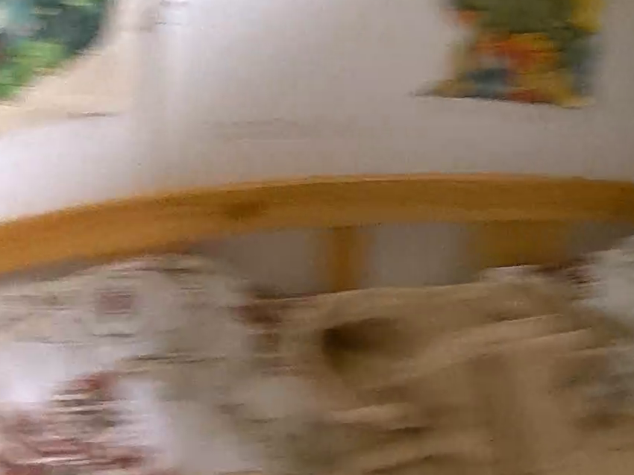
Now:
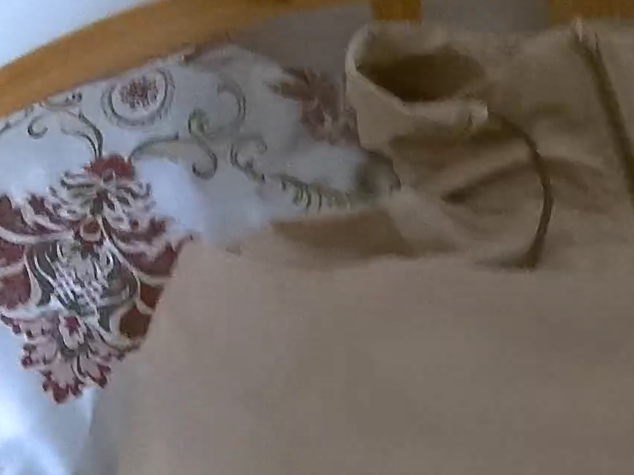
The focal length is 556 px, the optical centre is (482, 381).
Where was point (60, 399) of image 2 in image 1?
out of view
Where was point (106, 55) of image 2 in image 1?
[89, 242]
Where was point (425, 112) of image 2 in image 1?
[361, 408]
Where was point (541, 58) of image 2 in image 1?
[456, 366]
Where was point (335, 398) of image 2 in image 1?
out of view
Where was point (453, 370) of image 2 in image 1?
out of view
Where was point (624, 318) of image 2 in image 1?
out of view
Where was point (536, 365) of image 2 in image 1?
out of view
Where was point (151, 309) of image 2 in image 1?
out of view
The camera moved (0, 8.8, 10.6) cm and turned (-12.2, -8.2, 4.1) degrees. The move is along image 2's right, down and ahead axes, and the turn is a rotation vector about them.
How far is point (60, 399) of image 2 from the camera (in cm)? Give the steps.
Match in image 1: out of view, so can't triangulate
Depth ~ 21.3 cm
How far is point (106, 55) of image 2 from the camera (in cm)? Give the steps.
Match in image 1: (89, 242)
Lens distortion: too large to triangulate
Depth ~ 35.2 cm
